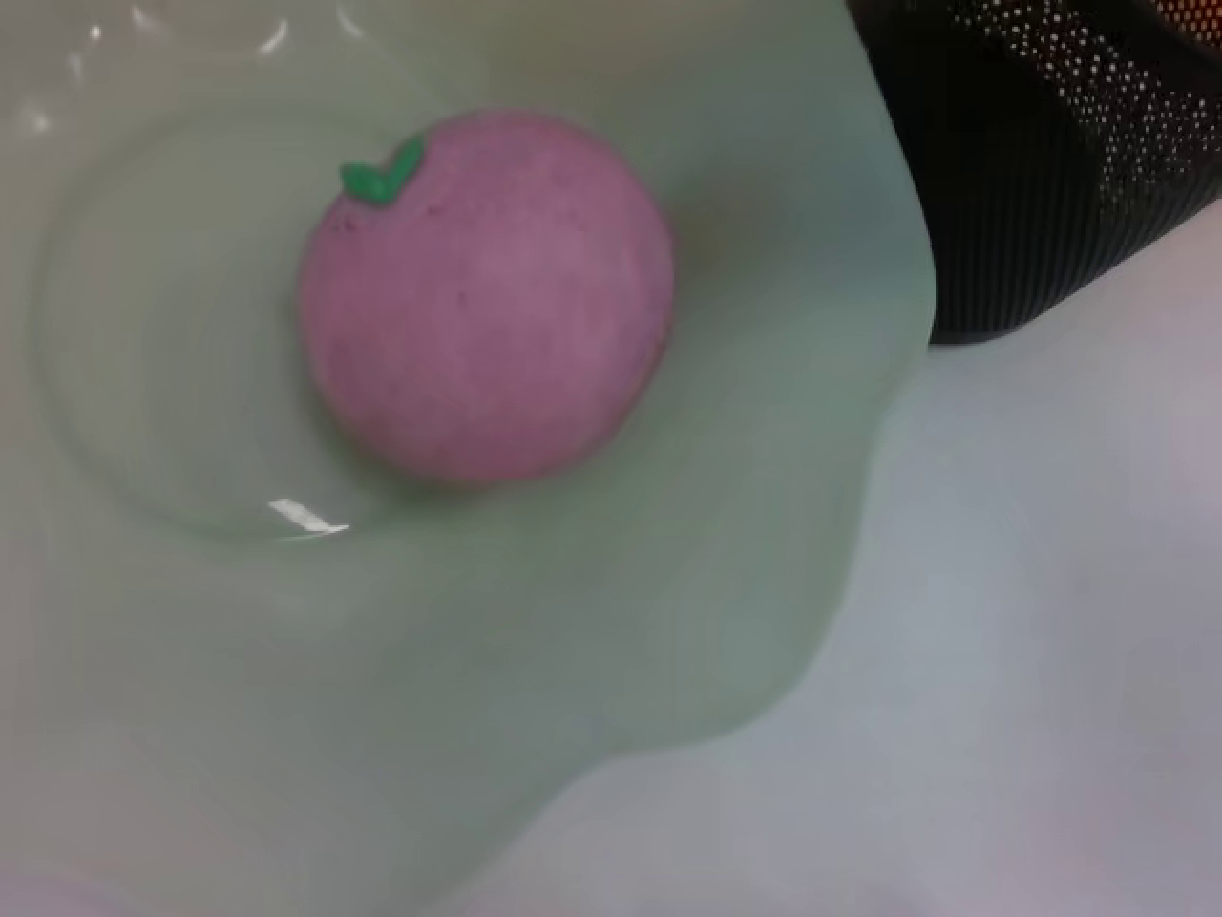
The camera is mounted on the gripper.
[request] What distance separates the pink peach from the camera, in inches?
[reply] 7.2 in
[request] In the real world, how wide is the pink peach, in inches?
[reply] 2.5 in
